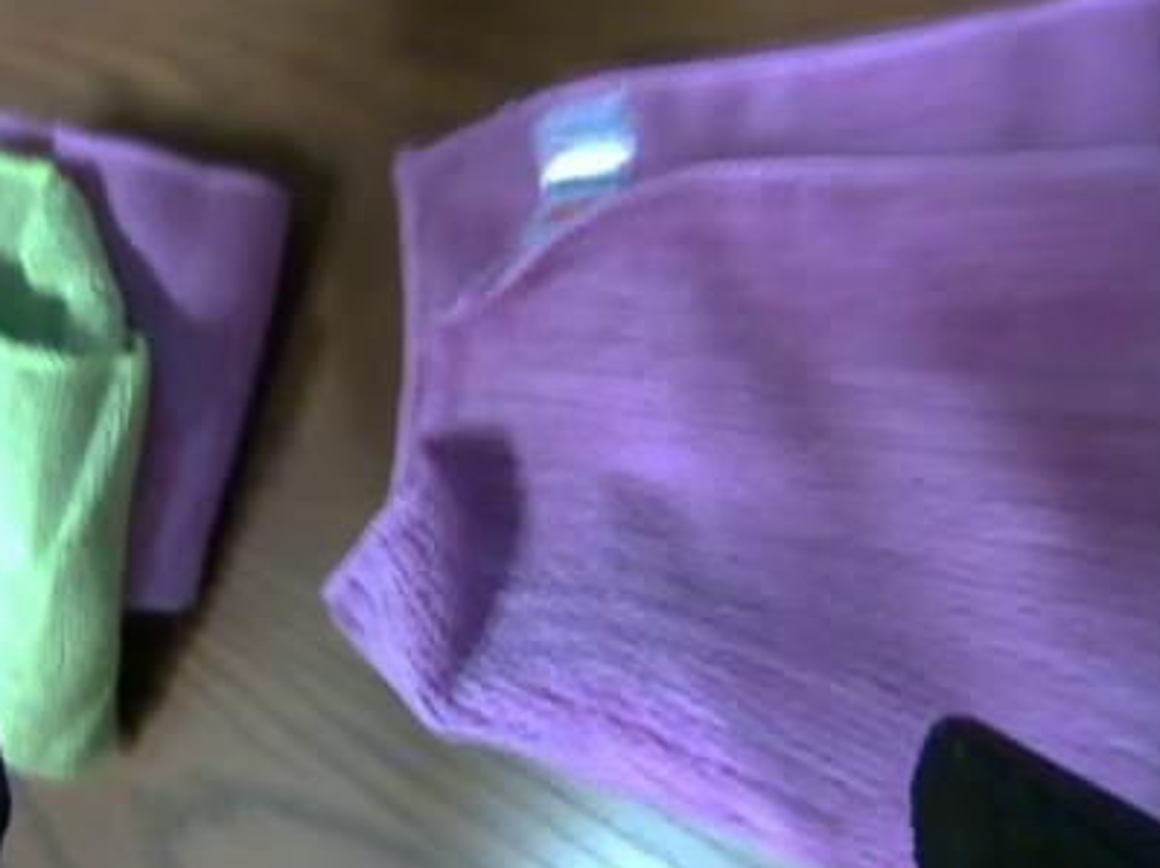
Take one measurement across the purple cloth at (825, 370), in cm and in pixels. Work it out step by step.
True size: about 15.6 cm
Endpoints: (749, 831), (881, 35)
Apparent size = sqrt((881 - 749)^2 + (831 - 35)^2) = 807 px
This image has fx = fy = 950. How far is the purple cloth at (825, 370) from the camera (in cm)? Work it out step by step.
Depth = focal length * true size / apparent size = 950 * 15.6 / 807 = 18.4 cm
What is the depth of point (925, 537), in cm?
16.6
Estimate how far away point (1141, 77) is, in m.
0.162
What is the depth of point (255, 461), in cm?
28.0
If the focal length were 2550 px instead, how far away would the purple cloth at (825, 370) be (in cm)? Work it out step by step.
Depth = focal length * true size / apparent size = 2550 * 15.6 / 807 = 49.3 cm
